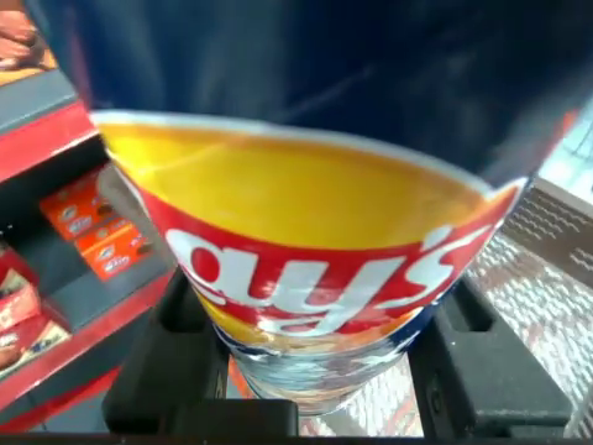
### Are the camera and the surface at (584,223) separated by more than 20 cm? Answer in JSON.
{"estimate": true}

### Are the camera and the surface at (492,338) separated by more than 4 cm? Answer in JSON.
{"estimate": true}

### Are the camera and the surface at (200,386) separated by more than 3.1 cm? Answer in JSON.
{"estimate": true}

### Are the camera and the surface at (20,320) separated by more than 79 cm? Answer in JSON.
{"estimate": false}

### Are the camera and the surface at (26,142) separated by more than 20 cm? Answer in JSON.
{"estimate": true}

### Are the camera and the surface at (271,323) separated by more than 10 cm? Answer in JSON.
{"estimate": false}

